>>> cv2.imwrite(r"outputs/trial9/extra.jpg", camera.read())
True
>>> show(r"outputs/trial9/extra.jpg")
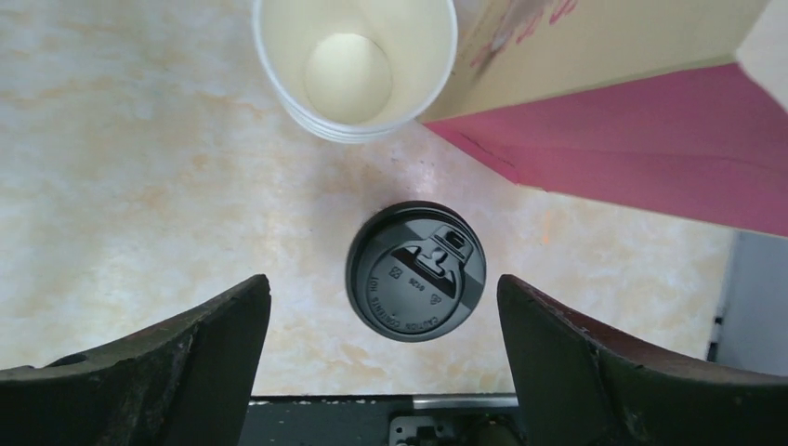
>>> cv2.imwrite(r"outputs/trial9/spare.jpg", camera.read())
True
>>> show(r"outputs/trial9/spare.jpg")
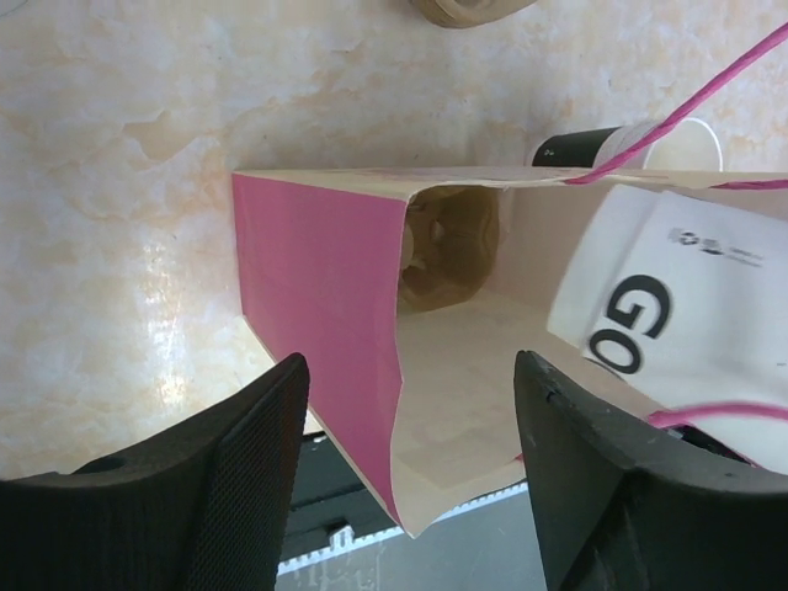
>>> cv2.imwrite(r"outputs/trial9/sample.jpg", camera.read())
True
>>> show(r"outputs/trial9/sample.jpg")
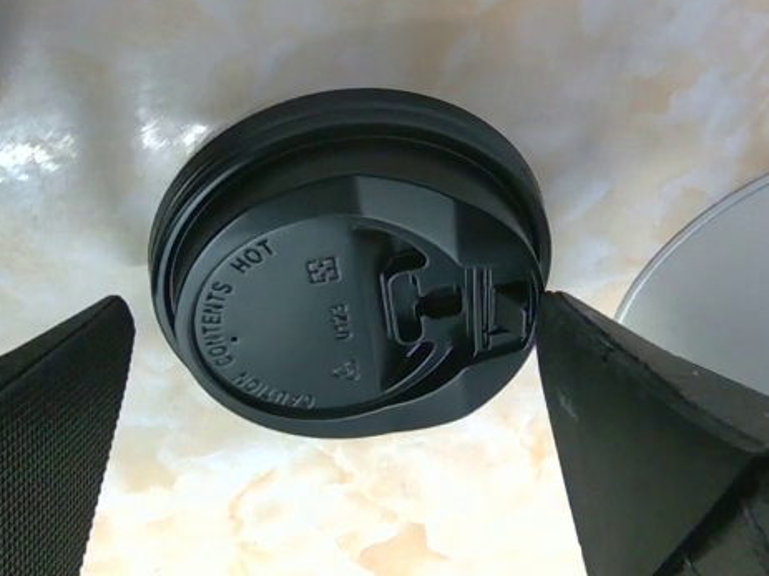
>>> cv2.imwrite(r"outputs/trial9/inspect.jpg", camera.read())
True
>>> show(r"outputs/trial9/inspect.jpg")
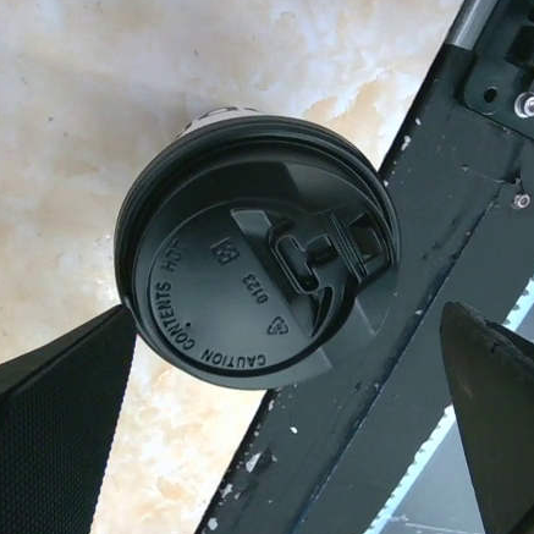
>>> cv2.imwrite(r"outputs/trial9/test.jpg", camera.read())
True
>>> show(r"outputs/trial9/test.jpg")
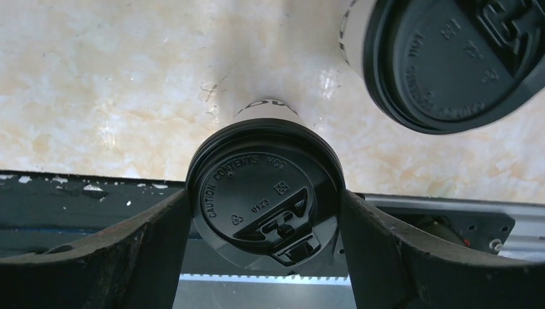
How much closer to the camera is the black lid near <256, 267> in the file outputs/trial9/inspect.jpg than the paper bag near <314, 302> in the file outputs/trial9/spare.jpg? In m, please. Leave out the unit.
0.065

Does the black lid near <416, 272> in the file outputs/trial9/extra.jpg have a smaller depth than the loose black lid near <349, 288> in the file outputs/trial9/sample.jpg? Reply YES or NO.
NO

